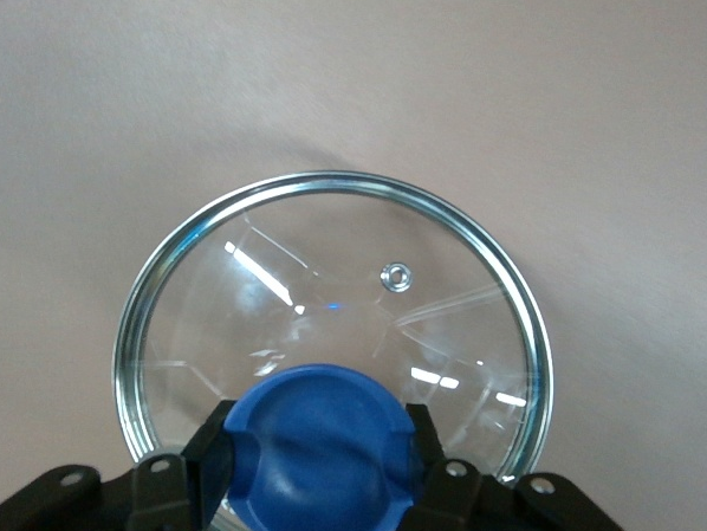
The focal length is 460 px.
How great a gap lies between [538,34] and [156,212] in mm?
220

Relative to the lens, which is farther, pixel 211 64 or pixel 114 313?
pixel 114 313

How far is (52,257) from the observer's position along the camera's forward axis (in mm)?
267

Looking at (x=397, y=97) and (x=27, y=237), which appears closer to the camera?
(x=397, y=97)

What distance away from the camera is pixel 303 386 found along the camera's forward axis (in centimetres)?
13.5

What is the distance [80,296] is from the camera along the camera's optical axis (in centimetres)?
26.9

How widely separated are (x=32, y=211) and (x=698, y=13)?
0.362m

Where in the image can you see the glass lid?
(323,276)

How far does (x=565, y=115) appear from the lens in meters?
0.228

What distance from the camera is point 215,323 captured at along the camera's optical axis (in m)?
0.248

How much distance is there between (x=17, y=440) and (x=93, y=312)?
10.6 cm

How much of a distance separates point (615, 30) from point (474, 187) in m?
0.098

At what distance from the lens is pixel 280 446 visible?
0.444 ft

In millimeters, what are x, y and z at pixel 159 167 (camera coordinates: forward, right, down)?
(252, -107, -54)

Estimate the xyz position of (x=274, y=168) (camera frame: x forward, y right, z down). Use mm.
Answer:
(246, -42, -52)

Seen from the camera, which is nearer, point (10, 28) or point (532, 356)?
point (532, 356)

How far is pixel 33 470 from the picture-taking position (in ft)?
0.955

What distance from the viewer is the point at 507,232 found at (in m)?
0.239
